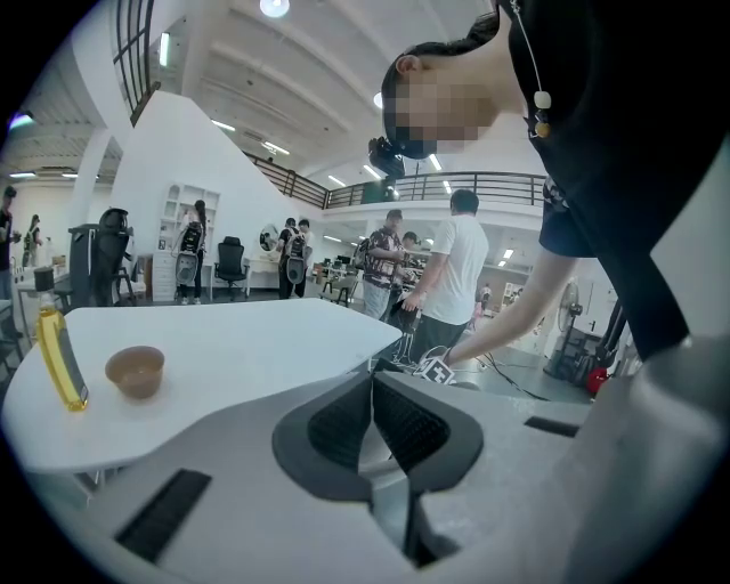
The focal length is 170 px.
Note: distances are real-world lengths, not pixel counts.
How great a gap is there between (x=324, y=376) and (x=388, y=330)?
0.432 meters

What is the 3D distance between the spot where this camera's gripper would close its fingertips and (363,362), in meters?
0.391

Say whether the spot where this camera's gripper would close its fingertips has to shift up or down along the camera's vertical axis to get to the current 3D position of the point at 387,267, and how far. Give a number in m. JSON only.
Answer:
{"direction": "up", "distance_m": 0.272}

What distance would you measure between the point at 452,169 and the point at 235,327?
4457 mm

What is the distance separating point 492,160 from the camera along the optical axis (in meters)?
2.593

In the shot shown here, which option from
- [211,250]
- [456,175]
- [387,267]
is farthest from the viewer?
[456,175]

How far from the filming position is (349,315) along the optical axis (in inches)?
33.36

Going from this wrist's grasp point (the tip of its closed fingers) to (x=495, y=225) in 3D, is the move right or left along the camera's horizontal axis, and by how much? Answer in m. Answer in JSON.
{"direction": "right", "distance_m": 2.361}

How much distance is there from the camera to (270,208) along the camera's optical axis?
10.026 ft

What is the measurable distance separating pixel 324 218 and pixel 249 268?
9.867ft

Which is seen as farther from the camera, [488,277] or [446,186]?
[488,277]

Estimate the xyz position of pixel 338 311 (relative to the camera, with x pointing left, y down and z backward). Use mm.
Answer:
(145, 120, -869)

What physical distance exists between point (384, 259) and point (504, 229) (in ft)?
9.258

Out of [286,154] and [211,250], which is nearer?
[211,250]

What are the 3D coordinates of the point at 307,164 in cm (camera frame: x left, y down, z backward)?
(197.7, -415.2, -487.8)

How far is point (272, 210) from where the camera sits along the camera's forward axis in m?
3.095

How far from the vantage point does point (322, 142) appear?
4113 mm

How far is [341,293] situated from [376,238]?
3.309 ft

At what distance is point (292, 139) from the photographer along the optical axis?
3939 millimetres

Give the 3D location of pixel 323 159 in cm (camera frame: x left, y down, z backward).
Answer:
(136.5, -410.9, -462.4)

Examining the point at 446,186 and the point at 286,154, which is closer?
the point at 446,186

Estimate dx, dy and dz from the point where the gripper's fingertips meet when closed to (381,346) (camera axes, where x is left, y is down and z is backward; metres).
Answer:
(-0.044, 0.147, -0.469)

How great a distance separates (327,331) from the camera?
0.613 metres

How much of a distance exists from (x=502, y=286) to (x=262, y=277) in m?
5.943

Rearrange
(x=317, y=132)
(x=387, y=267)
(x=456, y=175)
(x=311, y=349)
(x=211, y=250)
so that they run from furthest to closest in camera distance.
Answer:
1. (x=317, y=132)
2. (x=456, y=175)
3. (x=211, y=250)
4. (x=387, y=267)
5. (x=311, y=349)

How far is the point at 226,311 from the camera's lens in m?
0.540

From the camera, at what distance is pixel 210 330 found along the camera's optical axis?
397 millimetres
